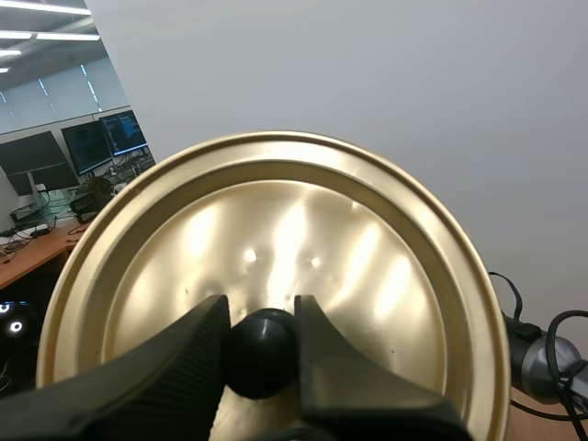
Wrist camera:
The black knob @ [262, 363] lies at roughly 112 millimeters from the camera.
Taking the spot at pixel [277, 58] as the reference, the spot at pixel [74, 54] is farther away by 2847 millimeters.
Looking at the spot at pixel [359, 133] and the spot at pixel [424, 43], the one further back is the spot at pixel [359, 133].
